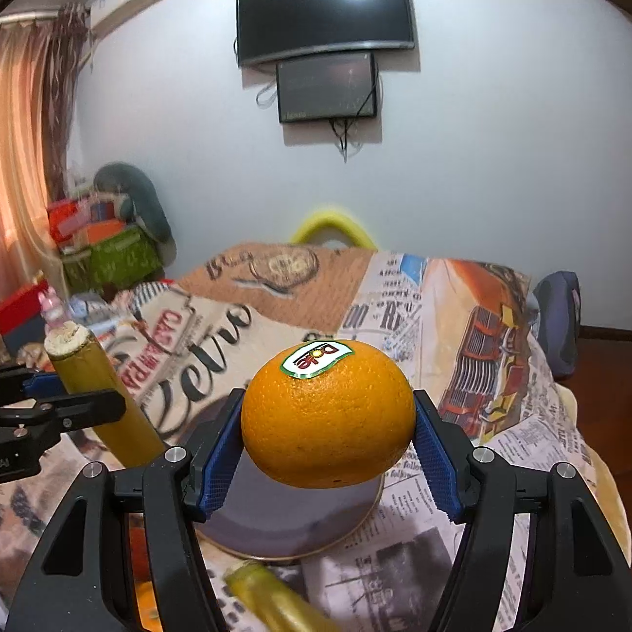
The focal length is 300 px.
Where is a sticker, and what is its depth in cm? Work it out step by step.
Position in the image: (317, 356)
Endpoints: (285, 373), (342, 343)
Size in pixels = sqrt((342 - 285)^2 + (373 - 343)^2) = 64 px
Physical size: about 2.1 cm
Distance from the camera = focal length * physical size / size in pixels = 300 * 2.1 / 64 = 9.8 cm
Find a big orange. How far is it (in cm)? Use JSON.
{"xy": [328, 415], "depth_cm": 8.1}
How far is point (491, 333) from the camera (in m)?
0.379
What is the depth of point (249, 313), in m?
0.455
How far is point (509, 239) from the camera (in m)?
1.108
